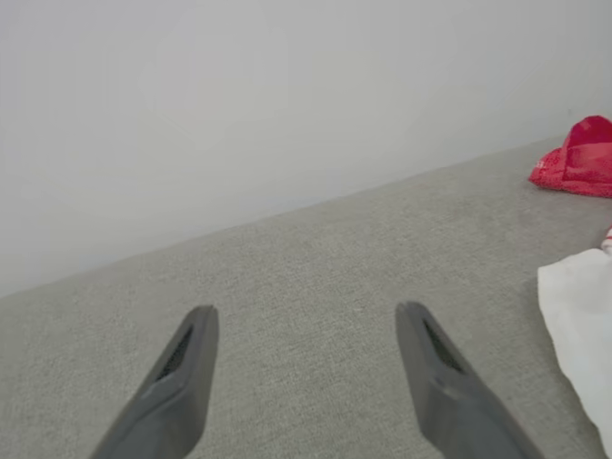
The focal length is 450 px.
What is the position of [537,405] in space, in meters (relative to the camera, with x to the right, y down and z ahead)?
(0.100, 0.076, 0.190)

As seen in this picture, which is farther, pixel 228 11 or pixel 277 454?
pixel 228 11

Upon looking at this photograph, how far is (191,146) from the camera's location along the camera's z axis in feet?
1.690

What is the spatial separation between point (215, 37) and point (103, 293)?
0.281 metres

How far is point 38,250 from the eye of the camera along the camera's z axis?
1.692 ft

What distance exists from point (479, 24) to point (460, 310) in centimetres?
44.0

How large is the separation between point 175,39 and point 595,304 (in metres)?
0.427

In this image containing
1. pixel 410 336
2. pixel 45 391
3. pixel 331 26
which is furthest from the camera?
pixel 331 26

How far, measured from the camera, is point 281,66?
50.3 cm

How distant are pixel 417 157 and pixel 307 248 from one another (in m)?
0.331

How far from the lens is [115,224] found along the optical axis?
1.734 feet

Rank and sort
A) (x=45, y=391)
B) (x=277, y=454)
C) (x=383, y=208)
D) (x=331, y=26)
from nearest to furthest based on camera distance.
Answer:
1. (x=277, y=454)
2. (x=45, y=391)
3. (x=383, y=208)
4. (x=331, y=26)

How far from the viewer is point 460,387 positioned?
0.247 ft

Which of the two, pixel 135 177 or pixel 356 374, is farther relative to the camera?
pixel 135 177

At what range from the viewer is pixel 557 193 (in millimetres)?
336

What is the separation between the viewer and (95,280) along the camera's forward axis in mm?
365

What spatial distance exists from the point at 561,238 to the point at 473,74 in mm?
361

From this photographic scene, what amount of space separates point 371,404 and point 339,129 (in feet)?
1.338

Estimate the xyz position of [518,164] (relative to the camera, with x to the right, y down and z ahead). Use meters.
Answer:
(0.188, -0.058, 0.400)

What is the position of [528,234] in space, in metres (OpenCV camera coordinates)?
(0.146, 0.003, 0.294)

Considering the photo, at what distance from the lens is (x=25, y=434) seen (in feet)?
0.762

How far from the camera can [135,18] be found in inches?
17.24
